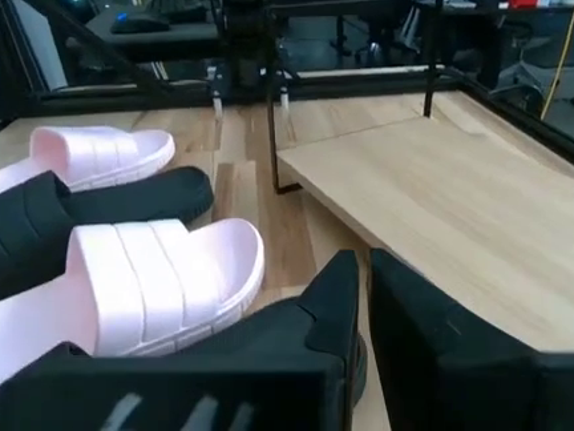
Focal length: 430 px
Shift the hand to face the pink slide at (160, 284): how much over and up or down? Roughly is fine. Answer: 11 cm left, then 8 cm down
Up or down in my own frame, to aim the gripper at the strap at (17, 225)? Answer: Down
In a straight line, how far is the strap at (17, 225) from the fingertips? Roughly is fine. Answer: 30 cm
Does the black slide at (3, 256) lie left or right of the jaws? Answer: Left
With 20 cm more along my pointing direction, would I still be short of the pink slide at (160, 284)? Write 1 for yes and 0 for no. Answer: 0
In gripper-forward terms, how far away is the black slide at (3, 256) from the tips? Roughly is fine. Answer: 17 cm
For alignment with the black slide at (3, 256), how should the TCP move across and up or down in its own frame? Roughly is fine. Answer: 24 cm left, then 9 cm down
